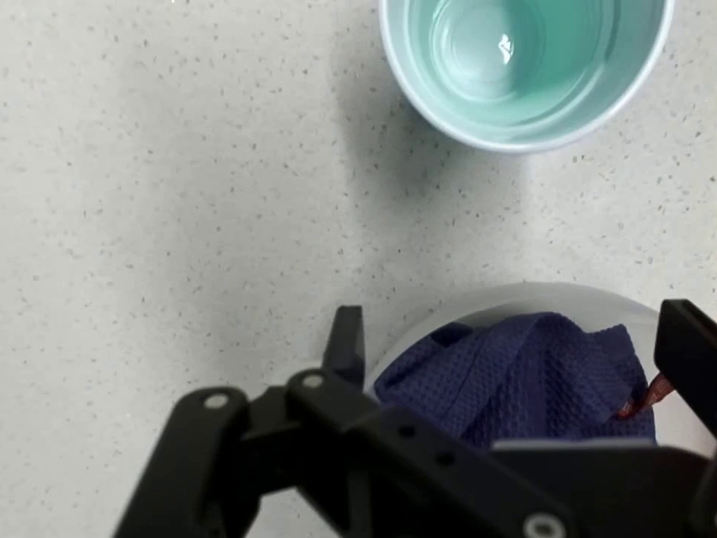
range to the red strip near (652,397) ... 28 centimeters.
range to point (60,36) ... 31 centimeters.
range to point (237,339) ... 34 centimeters.
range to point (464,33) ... 28 centimeters.
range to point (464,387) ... 25 centimeters.
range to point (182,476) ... 9 centimeters.
